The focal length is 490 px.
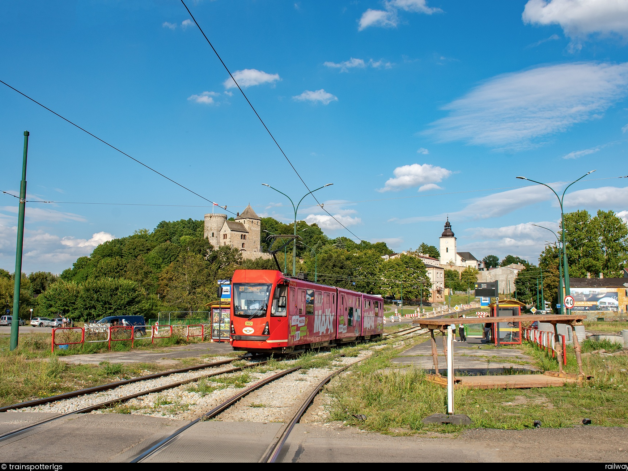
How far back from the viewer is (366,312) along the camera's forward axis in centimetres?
2846

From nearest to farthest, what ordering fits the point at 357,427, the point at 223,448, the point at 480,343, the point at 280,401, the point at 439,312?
the point at 223,448, the point at 357,427, the point at 280,401, the point at 480,343, the point at 439,312

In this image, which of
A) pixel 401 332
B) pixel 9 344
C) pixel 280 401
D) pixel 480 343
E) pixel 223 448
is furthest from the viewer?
pixel 401 332

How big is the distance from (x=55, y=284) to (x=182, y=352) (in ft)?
138

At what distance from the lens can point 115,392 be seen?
400 inches

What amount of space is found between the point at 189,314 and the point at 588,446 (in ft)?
120

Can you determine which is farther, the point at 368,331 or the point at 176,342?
the point at 368,331

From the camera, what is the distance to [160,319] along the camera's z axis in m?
42.8

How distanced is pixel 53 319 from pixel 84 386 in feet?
164

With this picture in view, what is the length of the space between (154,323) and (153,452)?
33.5 meters

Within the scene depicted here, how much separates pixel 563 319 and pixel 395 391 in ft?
13.4

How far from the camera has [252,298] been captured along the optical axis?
16.4 meters

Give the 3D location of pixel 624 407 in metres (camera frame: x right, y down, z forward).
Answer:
(5.44, 3.02, 8.70)

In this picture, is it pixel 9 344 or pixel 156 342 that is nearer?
pixel 9 344

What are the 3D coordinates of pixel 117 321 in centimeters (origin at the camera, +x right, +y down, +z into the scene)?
(-1321, 578, 3298)

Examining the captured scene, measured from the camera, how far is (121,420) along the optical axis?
7595 mm

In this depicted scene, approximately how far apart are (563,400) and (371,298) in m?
20.5

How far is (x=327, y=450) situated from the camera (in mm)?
6091

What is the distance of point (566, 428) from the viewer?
7.25m

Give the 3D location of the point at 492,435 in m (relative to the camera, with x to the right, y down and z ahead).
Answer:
(2.48, 2.78, 6.89)

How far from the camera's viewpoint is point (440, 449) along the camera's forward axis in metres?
6.17

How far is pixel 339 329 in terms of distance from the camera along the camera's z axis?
2329 cm
